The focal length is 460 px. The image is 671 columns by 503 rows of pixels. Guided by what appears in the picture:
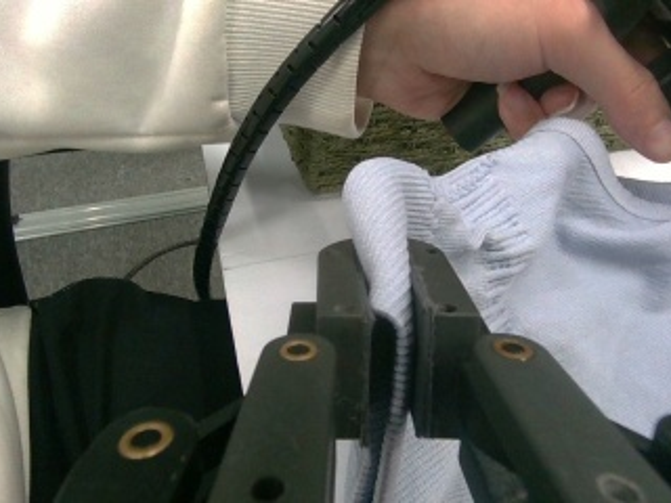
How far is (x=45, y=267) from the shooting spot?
1058 millimetres

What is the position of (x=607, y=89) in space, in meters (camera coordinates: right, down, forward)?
(0.092, -0.055, 0.154)

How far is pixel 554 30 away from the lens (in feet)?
0.491

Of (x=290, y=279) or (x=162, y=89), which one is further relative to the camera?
(x=290, y=279)

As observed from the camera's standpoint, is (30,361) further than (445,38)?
Yes

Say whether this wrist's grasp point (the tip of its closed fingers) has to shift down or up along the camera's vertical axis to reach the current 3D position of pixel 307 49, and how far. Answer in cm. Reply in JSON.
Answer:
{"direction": "up", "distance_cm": 8.0}

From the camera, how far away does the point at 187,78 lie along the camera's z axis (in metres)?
0.184

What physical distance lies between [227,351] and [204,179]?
1100mm

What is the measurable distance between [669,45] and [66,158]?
1504 mm

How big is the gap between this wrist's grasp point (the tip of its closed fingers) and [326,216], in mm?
163

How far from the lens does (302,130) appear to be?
0.891ft

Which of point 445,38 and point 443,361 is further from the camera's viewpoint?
point 445,38

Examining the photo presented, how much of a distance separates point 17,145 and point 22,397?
0.134 metres

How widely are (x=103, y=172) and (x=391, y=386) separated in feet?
4.627

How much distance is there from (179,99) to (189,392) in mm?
165

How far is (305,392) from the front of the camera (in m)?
0.060

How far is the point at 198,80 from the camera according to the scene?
18.5 centimetres

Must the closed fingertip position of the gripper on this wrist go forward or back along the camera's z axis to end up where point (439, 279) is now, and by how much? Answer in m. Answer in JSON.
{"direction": "back", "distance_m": 0.027}

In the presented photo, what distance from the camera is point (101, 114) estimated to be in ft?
0.617

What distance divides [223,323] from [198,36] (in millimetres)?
181

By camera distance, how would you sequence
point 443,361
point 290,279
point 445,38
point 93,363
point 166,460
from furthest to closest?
1. point 93,363
2. point 290,279
3. point 445,38
4. point 443,361
5. point 166,460

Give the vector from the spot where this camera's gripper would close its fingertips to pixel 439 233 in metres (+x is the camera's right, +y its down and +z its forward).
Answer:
(0.019, -0.011, 0.007)

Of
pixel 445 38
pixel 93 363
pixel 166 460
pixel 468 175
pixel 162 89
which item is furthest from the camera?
pixel 93 363

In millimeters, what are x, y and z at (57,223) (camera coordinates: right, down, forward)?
(-706, -72, 1150)

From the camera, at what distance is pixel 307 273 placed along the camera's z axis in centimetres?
24.3

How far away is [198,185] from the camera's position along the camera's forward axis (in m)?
1.285

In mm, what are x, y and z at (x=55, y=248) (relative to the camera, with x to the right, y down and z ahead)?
(-680, -7, 1100)
